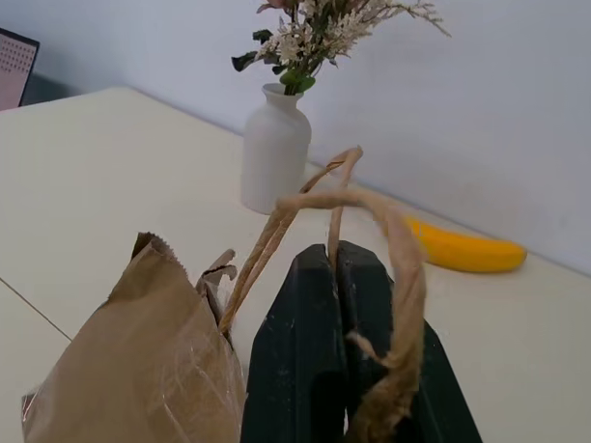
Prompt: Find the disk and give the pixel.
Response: not visible

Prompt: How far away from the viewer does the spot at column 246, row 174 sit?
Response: 0.46 m

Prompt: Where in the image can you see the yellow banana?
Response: column 465, row 250

